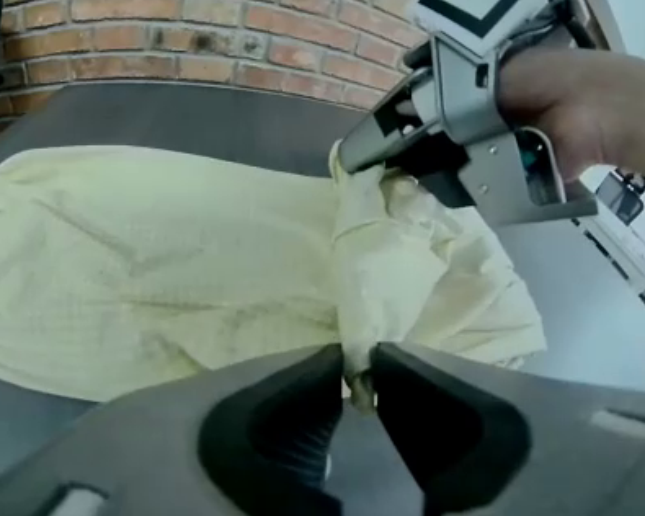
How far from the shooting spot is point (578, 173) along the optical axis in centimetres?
8.3

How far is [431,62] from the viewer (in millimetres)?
101

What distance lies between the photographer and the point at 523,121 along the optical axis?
8.9 centimetres

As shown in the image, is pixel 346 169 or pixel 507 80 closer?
pixel 507 80

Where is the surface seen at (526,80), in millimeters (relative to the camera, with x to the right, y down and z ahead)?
(94, -82, 74)

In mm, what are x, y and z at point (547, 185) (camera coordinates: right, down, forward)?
(114, -35, 92)

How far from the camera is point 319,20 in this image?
36.9cm

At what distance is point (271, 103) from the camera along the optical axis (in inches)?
16.81

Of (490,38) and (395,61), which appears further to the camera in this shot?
(395,61)

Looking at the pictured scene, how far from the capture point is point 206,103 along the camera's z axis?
365 millimetres

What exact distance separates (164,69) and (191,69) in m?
0.058

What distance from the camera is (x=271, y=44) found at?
15.48 inches

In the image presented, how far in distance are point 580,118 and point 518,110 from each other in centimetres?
3.1

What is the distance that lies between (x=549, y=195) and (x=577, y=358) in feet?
0.765

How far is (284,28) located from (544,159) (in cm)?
53.0

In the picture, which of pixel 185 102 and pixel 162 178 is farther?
pixel 185 102

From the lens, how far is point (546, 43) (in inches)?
2.50
